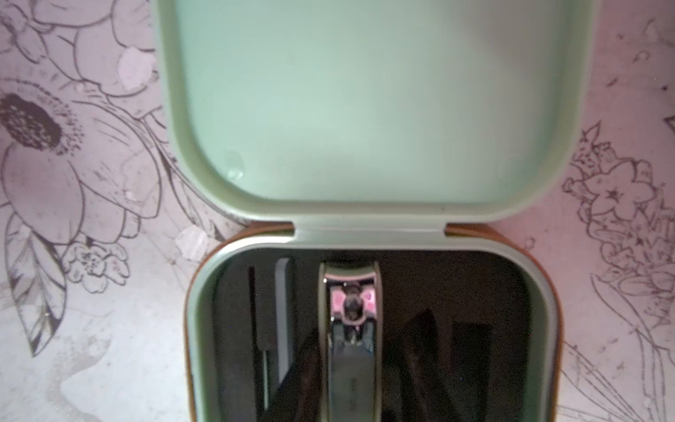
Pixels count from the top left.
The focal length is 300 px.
Q: Would you say the spot at [624, 57] is behind the spot at [214, 401], depth-wise, from the camera's view? (yes/no)
A: No.
Q: Would you say the spot at [54, 88] is behind the spot at [454, 18], depth-wise, from the camera's view? (yes/no)
A: Yes.
Q: Would you say the spot at [49, 326] is behind the spot at [281, 371], depth-wise, from the camera's view? (yes/no)
A: Yes.
Q: Could you estimate how far the spot at [408, 303] is from the camera? No need to be exact. Reply in plain English.
A: 10 cm or so.
Q: Measure how far the spot at [49, 326] and the spot at [624, 57] are from each other. No need to be exact. Reply in plain English.
A: About 22 cm apart.
